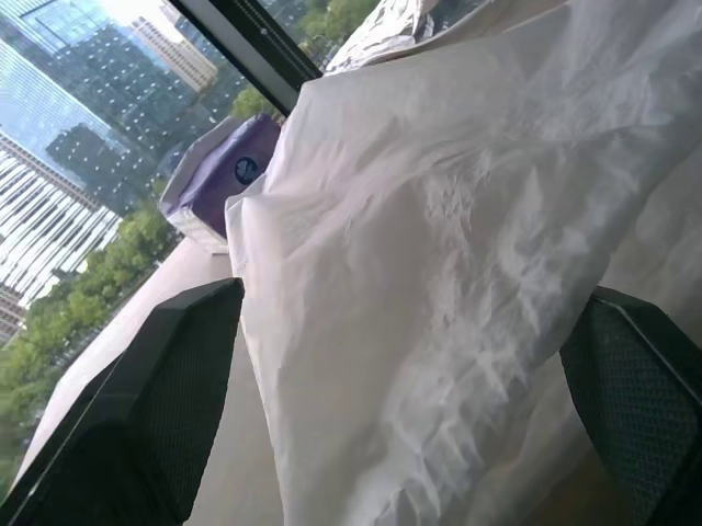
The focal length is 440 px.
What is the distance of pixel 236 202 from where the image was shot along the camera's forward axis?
0.872 feet

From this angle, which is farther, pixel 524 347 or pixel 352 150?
pixel 352 150

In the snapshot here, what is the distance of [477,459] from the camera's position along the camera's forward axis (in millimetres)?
72

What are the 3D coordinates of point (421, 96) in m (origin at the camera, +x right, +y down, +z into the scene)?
(0.029, -0.068, 0.173)

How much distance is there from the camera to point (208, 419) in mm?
82

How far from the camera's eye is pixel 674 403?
0.060m

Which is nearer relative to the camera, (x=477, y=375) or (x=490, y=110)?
(x=477, y=375)

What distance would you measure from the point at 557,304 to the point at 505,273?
0.011 m

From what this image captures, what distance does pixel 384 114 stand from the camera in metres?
0.188

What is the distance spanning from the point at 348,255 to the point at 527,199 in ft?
0.165

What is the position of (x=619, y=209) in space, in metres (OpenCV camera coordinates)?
(0.050, -0.010, 0.080)

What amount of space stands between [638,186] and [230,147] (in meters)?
0.313

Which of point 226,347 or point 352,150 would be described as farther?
point 352,150

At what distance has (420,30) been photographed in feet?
1.088

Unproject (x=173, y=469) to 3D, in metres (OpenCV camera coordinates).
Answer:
(-0.028, 0.032, 0.067)

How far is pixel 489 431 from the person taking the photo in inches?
2.86

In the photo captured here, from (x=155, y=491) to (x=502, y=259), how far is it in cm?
7.2

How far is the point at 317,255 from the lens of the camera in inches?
5.09

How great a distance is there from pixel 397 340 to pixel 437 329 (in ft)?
0.039

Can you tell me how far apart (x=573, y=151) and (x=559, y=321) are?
3.6 cm

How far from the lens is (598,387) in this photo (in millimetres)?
76
